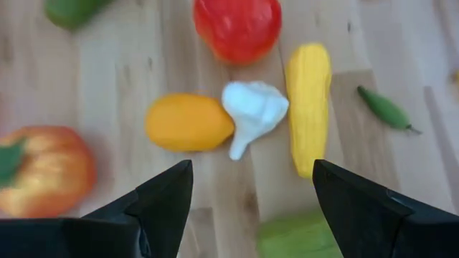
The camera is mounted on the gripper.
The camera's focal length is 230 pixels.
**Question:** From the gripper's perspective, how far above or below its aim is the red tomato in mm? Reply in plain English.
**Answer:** 69mm up in the wrist view.

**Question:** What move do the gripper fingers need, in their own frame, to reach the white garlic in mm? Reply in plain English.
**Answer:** Roughly 8mm right, 8mm up and 81mm forward.

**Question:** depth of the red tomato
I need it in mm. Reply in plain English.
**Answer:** The red tomato sits about 189mm away.

